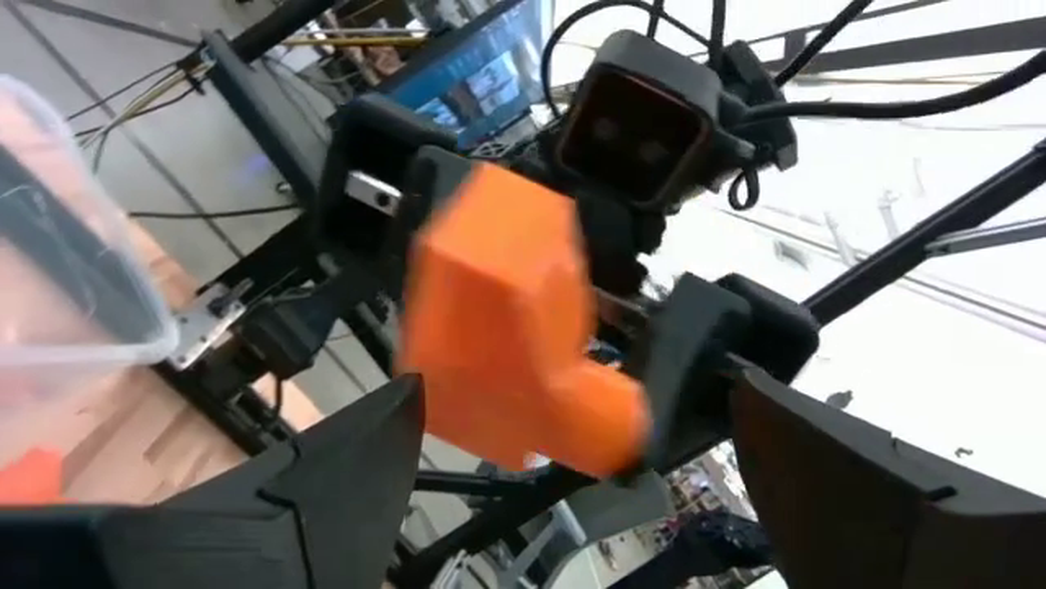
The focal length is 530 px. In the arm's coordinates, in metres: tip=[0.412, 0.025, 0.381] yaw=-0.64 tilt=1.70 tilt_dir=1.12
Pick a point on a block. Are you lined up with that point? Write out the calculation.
Block: at (497, 328)
Spot straight below the gripper: (542, 415)
Gap right in the picture ~ -0.021 m
Gap up in the picture ~ -0.007 m, after correcting for the viewing angle (in raw pixels, the point is above the landing spot)
Picture right, in the arm's axes = (cos(yaw), sin(yaw)) = (cos(-0.64), sin(-0.64)) = (0.802, -0.597)
Picture up, in the arm's axes = (-sin(yaw), cos(yaw)) = (0.597, 0.802)
Move = gap right * picture right + gap up * picture up = -0.021 * (0.802, -0.597) + (-0.007) * (0.597, 0.802) = (-0.021, 0.007) m
Target = tip + move = (0.412, 0.025) + (-0.021, 0.007) = (0.391, 0.032) m
Length of the move = sqrt((-0.021)**2 + 0.007**2) = 0.022 m
Lined up (within 0.02 m)? 0.022 >= 0.02, so no
